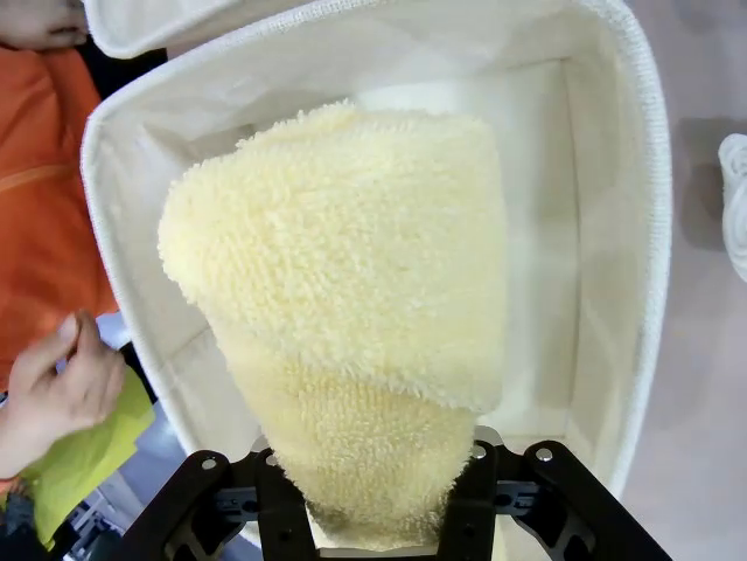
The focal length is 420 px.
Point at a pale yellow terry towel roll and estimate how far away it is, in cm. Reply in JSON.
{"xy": [351, 269], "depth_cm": 7.1}
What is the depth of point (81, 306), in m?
0.397
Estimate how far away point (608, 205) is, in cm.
18.0
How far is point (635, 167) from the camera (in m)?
0.097
